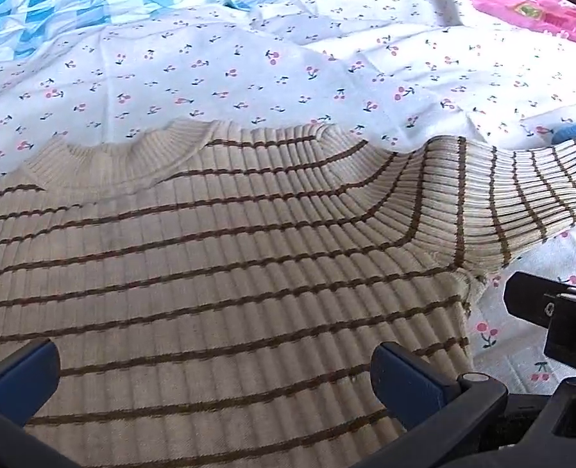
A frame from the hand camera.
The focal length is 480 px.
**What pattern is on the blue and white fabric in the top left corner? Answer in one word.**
Checked

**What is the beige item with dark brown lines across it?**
A knit sweater

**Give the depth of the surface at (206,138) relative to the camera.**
354 millimetres, roughly.

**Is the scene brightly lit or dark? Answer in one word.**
Bright

